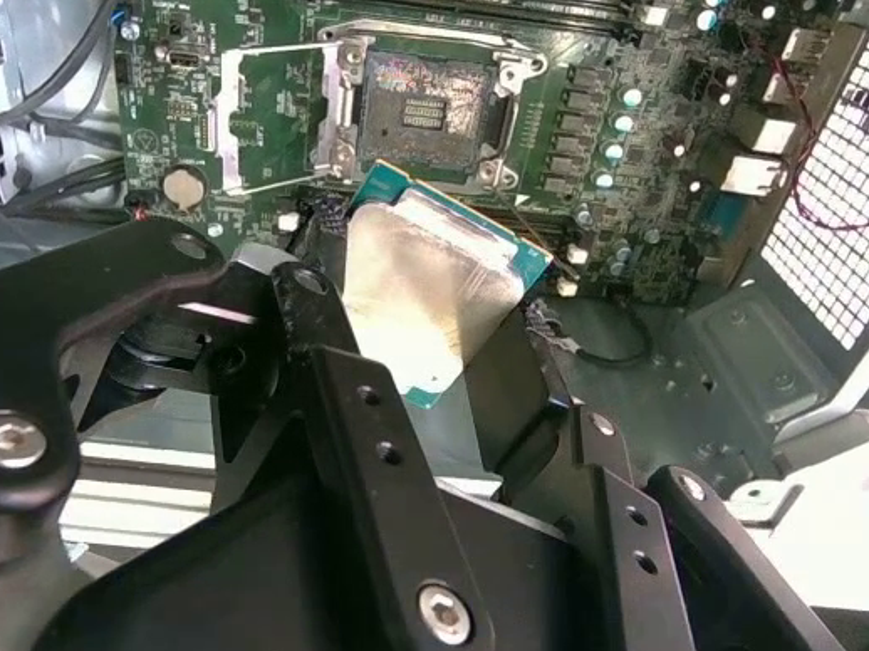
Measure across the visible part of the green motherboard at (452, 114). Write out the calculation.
Physical span ~ 28.6 cm
Edge pixels: (121, 114), (732, 114)
Span in the image = 732 - 121 = 611 px
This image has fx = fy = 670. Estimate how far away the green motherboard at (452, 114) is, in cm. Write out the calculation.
Distance = focal length * physical span / span in the image = 670 * 28.6 / 611 = 31.4 cm
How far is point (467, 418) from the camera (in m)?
0.284
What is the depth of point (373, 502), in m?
0.070
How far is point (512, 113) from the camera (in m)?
0.306
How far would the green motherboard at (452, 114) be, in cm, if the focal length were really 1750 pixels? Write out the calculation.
Distance = focal length * physical span / span in the image = 1750 * 28.6 / 611 = 81.9 cm
